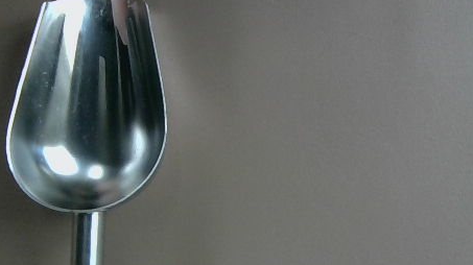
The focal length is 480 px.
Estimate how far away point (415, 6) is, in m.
0.337
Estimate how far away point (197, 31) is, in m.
0.335
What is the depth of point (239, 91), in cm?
33.4
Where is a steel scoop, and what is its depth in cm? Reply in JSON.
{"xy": [90, 119], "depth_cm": 31.4}
